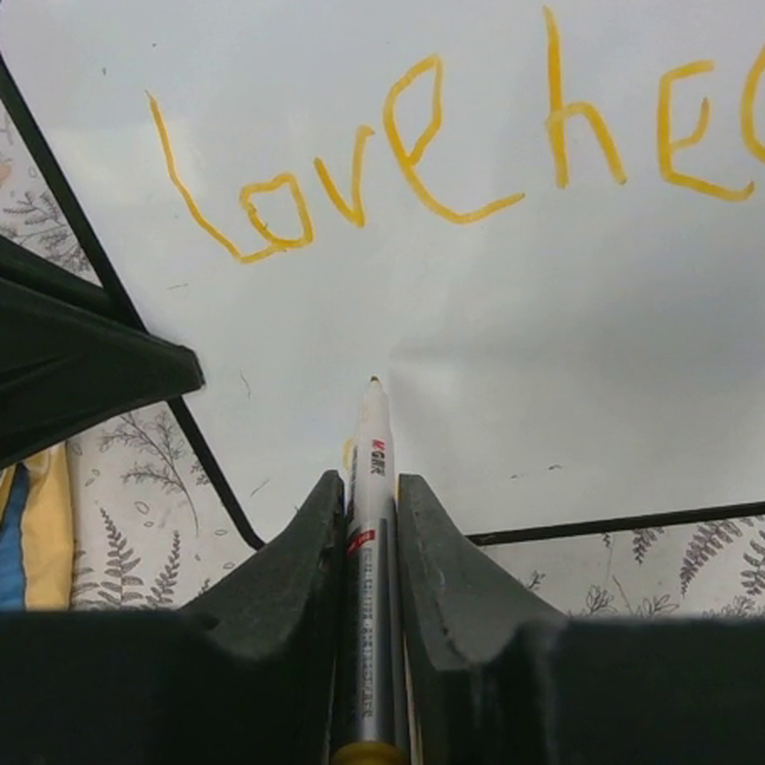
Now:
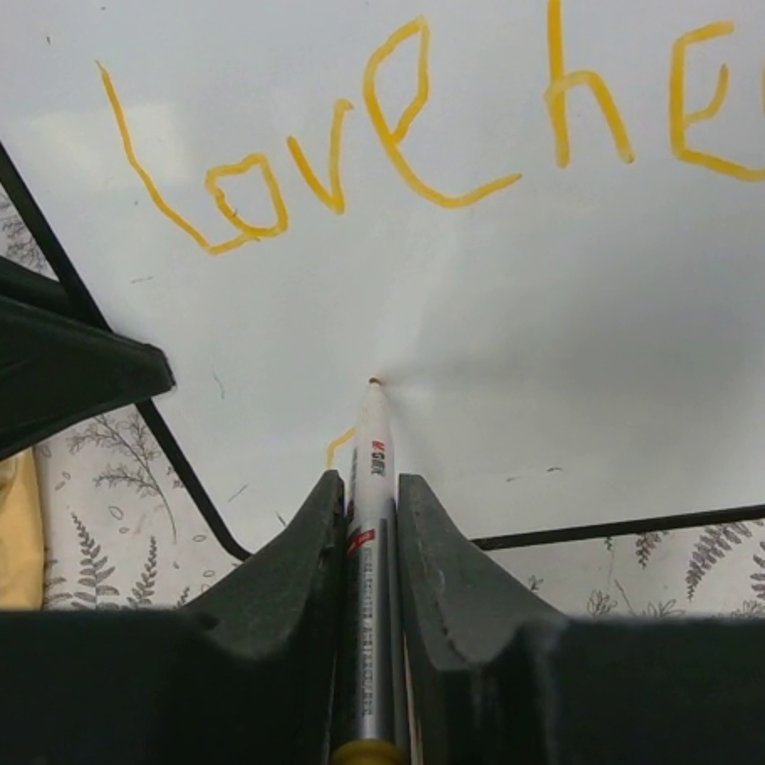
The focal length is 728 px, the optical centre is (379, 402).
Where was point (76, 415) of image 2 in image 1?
[114, 409]
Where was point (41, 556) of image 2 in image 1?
[70, 547]
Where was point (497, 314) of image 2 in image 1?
[502, 320]
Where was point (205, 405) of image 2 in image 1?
[232, 403]
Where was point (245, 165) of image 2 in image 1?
[276, 183]
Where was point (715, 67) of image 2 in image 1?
[697, 100]
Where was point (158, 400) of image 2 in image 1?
[188, 397]
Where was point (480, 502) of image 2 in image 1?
[484, 498]
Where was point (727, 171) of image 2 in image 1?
[710, 193]
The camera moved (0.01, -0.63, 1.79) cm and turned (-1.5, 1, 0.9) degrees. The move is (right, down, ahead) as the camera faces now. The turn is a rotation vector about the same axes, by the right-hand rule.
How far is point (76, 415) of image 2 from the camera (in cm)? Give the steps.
Same point in image 1: (114, 409)
Lens distortion: small
Corrected for the turn = (114, 409) rotated by (1.5, -1, -0.9) degrees = (100, 394)
Shift in x = 100 - 76 = 24 px
Pixels from centre = 100 - 379 = -279 px
Depth = (focal length * move right - pixels from centre * move ahead) / shift = (728 * 0.01 - (-279) * 1.79) / 24 = (7.28 - (-499.41)) / 24 = 506.69 / 24 = 21.1 cm
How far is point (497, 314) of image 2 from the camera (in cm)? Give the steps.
Same point in image 1: (502, 320)
Lens distortion: small
Corrected for the turn = (502, 320) rotated by (1.5, -1, -0.9) degrees = (488, 299)
Shift in y = 299 - 314 = -15 px
Pixels from centre = 299 - 402 = -103 px
Depth = (focal length * move down - pixels from centre * move ahead) / shift = (728 * (-0.63) - (-103) * 1.79) / (-15) = (-458.64 - (-184.37)) / (-15) = -274.27 / (-15) = 18.3 cm
